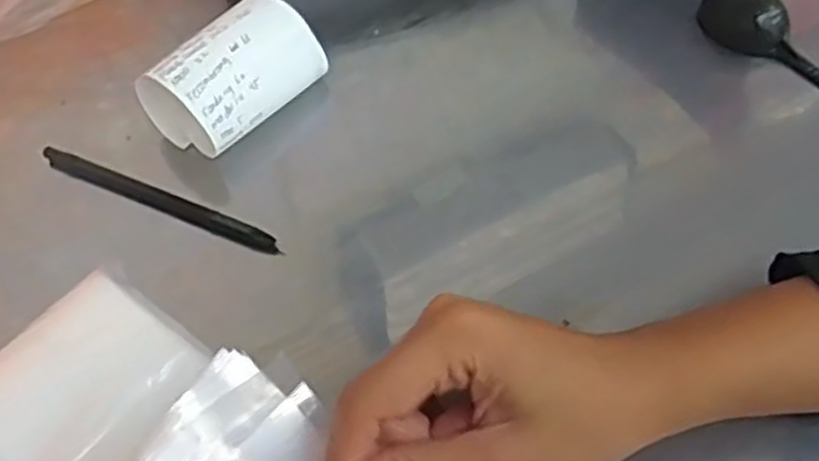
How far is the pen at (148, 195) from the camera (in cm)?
39.1
